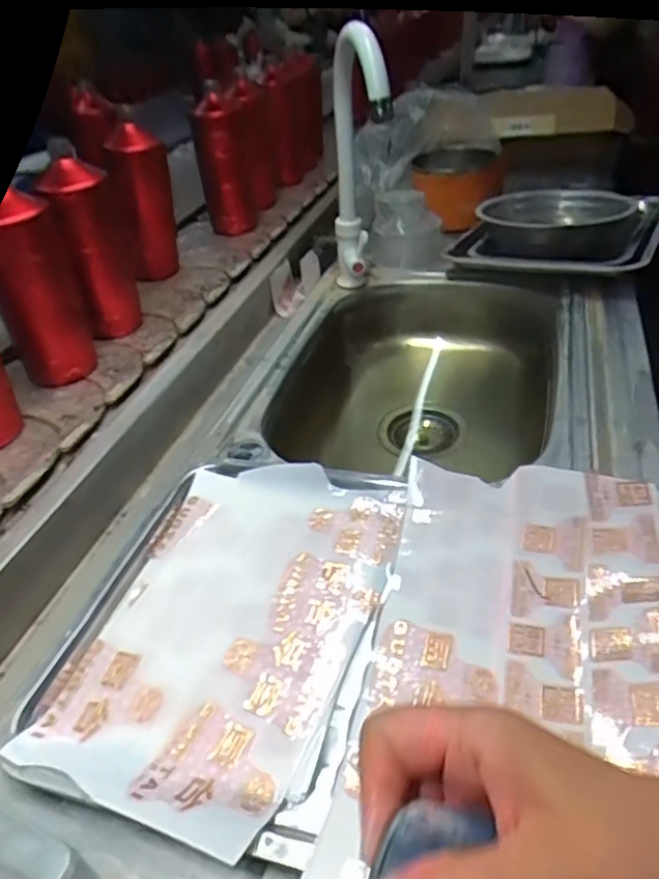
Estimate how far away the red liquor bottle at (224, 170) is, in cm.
103.6
